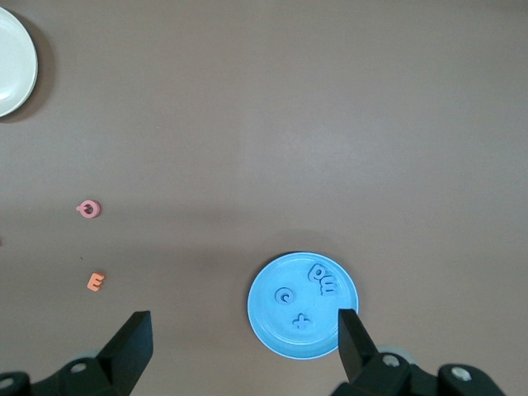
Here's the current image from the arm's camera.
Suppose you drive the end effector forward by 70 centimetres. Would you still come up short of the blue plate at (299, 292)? no
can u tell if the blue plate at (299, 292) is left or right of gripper right
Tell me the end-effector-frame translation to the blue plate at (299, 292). right: 7.7 centimetres / down: 15.9 centimetres / forward: 40.6 centimetres
